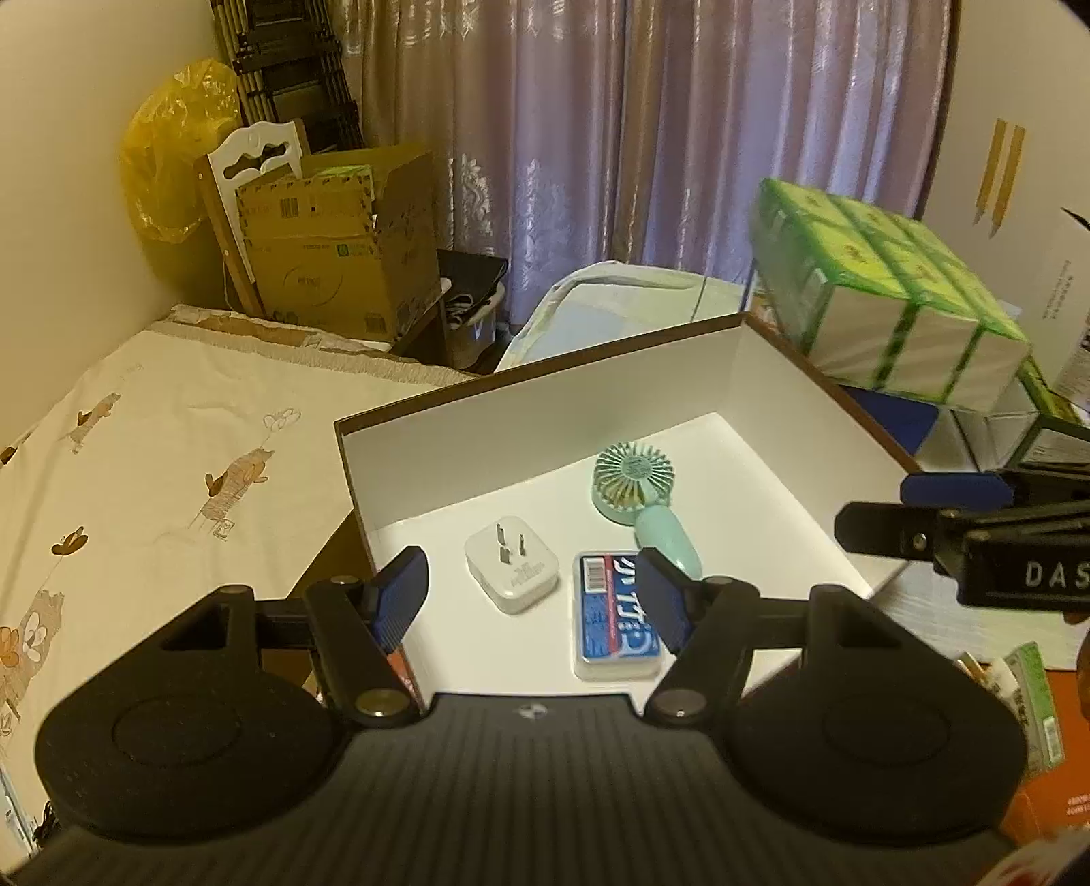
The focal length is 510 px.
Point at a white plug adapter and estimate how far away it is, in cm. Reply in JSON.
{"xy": [511, 573], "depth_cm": 33.2}
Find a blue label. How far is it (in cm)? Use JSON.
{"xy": [614, 621], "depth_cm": 30.2}
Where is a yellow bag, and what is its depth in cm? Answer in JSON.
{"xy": [178, 150], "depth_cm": 86.3}
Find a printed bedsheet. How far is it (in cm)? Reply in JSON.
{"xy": [171, 444], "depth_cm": 83.1}
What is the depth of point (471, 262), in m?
1.661
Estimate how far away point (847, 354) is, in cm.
35.9
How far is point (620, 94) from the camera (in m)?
1.165
